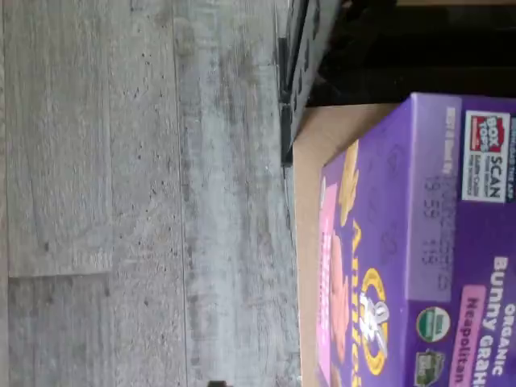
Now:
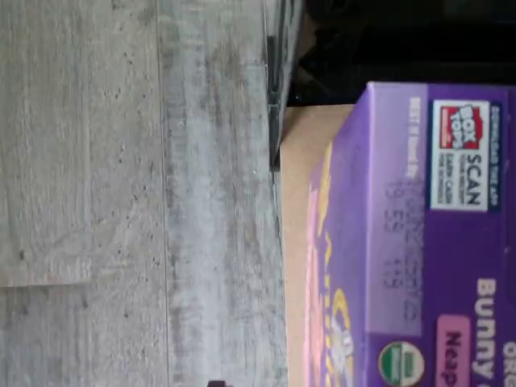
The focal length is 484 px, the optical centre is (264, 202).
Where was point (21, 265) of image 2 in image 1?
[46, 256]
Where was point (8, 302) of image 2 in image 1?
[34, 291]
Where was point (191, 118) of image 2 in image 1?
[206, 117]
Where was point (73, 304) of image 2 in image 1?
[96, 292]
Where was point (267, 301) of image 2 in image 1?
[279, 290]
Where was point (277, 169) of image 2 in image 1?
[289, 165]
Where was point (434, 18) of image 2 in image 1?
[439, 25]
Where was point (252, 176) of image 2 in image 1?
[264, 171]
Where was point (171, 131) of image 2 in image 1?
[187, 128]
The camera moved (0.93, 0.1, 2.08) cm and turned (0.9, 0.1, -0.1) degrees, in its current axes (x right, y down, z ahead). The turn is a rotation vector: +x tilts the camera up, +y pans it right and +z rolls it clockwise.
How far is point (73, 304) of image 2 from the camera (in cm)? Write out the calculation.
In image 1: (96, 292)
Lens distortion: small
Without the rotation = (96, 292) rotated by (-0.9, -0.1, 0.1) degrees = (94, 300)
Shift in x = 94 - 73 = 21 px
Pixels from centre = 94 - 264 = -170 px
Depth = (focal length * move right - pixels from centre * move ahead) / shift = (484 * 0.93 - (-170) * 2.08) / 21 = (450.12 - (-353.6)) / 21 = 803.72 / 21 = 38.3 cm
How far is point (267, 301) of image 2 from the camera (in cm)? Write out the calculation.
In image 1: (279, 290)
Lens distortion: small
Without the rotation = (279, 290) rotated by (-0.9, -0.1, 0.1) degrees = (278, 298)
Shift in x = 278 - 267 = 11 px
Pixels from centre = 278 - 264 = 14 px
Depth = (focal length * move right - pixels from centre * move ahead) / shift = (484 * 0.93 - 14 * 2.08) / 11 = (450.12 - 29.12) / 11 = 421 / 11 = 38.3 cm
